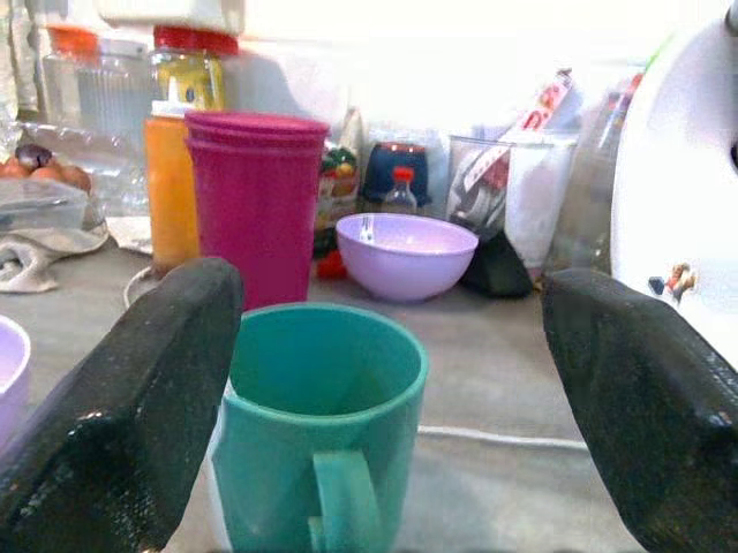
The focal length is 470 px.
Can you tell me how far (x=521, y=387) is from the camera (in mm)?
313

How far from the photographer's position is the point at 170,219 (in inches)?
15.94

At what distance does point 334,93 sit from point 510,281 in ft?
1.042

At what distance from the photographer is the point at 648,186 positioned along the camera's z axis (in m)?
0.307

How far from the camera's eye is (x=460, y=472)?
23.5 centimetres

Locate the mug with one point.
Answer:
(317, 415)

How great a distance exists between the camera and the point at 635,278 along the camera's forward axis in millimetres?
280

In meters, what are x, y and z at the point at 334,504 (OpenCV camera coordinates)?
(-0.009, 0.062, 0.124)

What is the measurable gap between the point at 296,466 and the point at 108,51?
696mm

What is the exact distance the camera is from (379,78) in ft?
1.825

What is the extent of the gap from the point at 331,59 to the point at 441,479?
0.507 metres

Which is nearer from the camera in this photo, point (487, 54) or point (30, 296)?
point (30, 296)

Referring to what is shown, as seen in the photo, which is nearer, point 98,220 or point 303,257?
point 303,257

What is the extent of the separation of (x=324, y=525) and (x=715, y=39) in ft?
1.277

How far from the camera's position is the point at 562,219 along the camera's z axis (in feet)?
1.550

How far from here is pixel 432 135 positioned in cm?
52.5

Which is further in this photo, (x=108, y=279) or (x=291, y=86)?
(x=291, y=86)

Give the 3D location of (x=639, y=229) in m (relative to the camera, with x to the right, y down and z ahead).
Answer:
(0.168, -0.024, 0.295)
